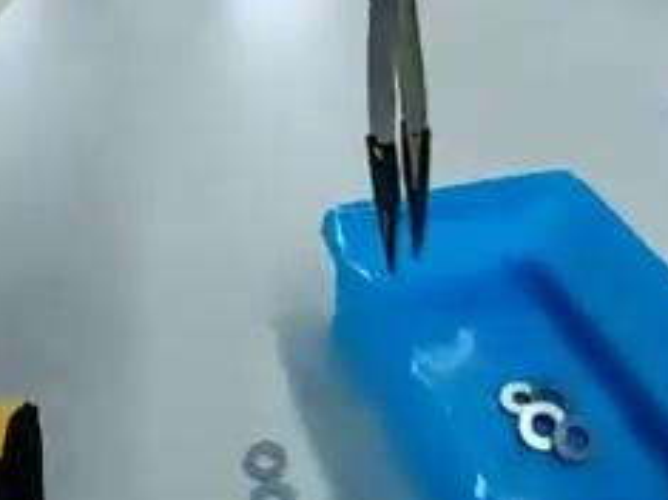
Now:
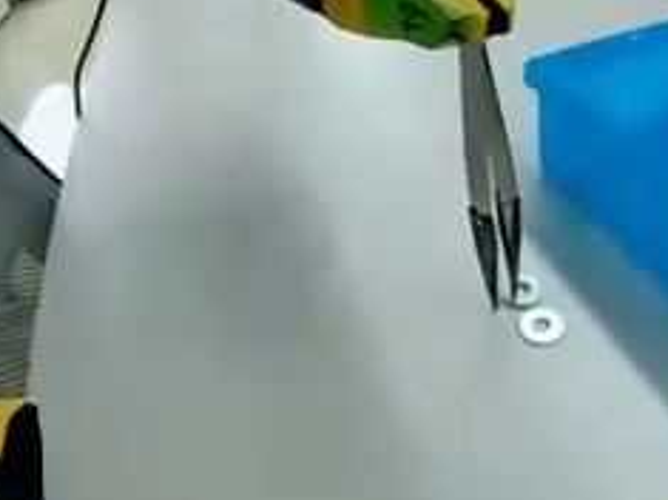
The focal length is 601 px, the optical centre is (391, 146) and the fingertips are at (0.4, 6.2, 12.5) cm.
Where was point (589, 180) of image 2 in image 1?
[372, 345]
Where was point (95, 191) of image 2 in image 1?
out of view
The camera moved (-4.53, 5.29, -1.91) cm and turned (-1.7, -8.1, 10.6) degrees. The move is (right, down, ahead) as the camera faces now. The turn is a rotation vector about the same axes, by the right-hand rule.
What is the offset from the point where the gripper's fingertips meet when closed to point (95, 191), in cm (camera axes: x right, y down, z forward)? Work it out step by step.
Same point in image 1: out of view, so can't triangulate
Depth ≈ 30.5 cm
Right of the camera ≈ -16.5 cm
Down from the camera ≈ 2.5 cm
Offset = (right, down, depth) − fingertips = (-16.5, 2.5, 30.5) − (0.4, 6.2, 12.5) = (-16.9, -3.7, 18.0) cm
Between the fingers? no
